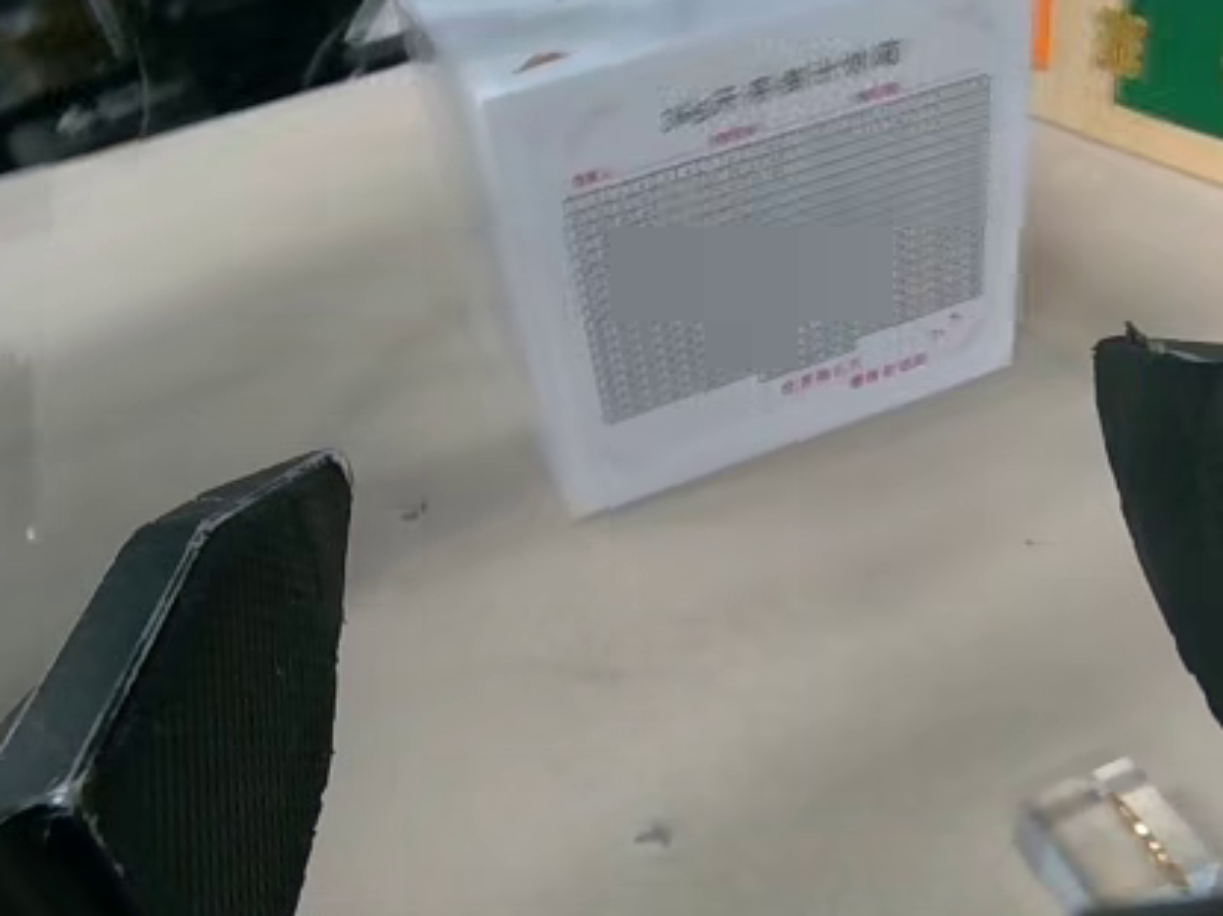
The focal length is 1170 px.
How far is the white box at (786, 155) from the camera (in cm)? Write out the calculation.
True size: about 16.0 cm
Opposite edges: (492, 251), (1028, 77)
Apparent size = sqrt((1028 - 492)^2 + (251 - 77)^2) = 564 px
Depth = focal length * true size / apparent size = 1170 * 16.0 / 564 = 33.2 cm
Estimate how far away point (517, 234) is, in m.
0.32
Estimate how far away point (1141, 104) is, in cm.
48.4
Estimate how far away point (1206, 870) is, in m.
0.24
